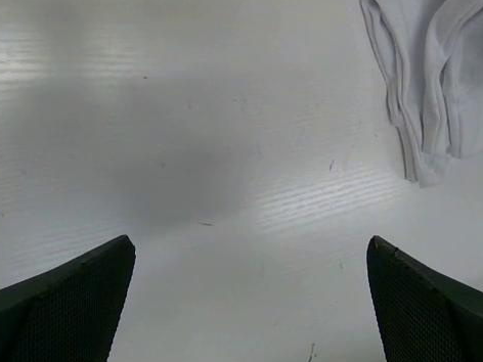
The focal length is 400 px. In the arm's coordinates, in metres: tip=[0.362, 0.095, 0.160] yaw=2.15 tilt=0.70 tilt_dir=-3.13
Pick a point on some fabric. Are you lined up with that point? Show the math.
Fabric: pixel (465, 90)
Spot straight below the gripper: (169, 162)
Error right in the picture ~ 0.247 m
Error up in the picture ~ 0.047 m
Picture right, in the arm's axes = (cos(yaw), sin(yaw)) = (cos(2.15), sin(2.15)) = (-0.547, 0.837)
Picture up, in the arm's axes = (-sin(yaw), cos(yaw)) = (-0.837, -0.547)
Move = error right * picture right + error up * picture up = 0.247 * (-0.547, 0.837) + 0.047 * (-0.837, -0.547) = (-0.174, 0.181) m
New position = tip + move = (0.362, 0.095) + (-0.174, 0.181) = (0.188, 0.276) m
Distance to move = sqrt((-0.174)**2 + 0.181**2) = 0.251 m
Lined up (within 0.02 m)? 0.251 >= 0.02, so no
